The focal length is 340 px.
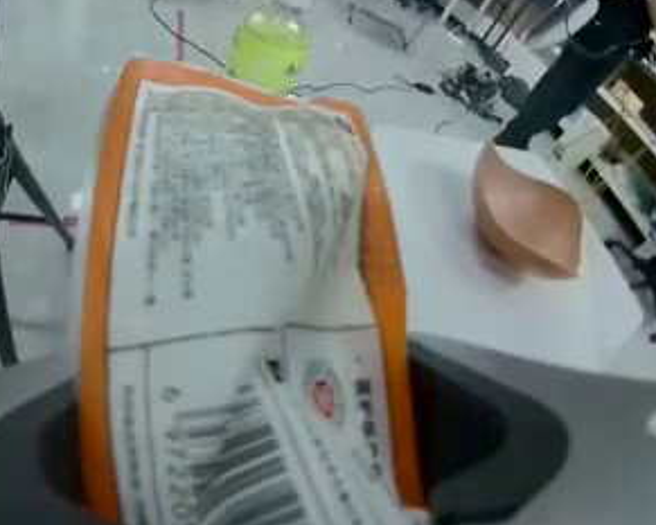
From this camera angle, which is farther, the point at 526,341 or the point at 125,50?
the point at 125,50

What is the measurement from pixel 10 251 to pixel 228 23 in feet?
4.70

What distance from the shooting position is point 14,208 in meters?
0.58

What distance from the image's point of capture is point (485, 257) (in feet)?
1.65

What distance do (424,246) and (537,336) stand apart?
8.67 inches

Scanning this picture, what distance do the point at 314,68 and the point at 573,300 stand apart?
4.613 ft

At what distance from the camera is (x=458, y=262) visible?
470 mm

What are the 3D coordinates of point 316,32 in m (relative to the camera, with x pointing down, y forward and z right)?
(-1.335, 1.694, -0.030)

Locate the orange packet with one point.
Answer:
[237,336]

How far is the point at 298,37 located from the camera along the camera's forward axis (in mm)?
219

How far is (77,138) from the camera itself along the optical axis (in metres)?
0.73

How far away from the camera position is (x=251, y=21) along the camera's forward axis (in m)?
0.21

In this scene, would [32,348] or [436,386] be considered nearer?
[436,386]

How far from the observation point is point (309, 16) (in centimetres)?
178.8

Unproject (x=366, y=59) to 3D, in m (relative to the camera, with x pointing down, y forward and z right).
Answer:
(-1.163, 1.755, 0.259)

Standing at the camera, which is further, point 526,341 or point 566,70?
point 566,70

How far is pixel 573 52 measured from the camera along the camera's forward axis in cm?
128.4

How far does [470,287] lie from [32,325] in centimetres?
76.6
